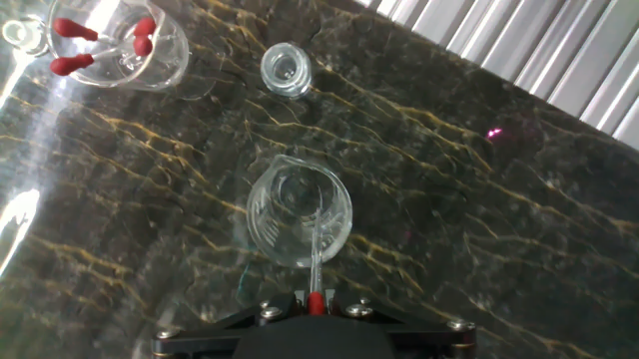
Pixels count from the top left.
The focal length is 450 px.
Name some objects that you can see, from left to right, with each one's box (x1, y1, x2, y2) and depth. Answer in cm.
clear glass beaker: [247, 155, 352, 267], 46.0 cm
small clear glass bottle: [261, 43, 312, 98], 39.8 cm

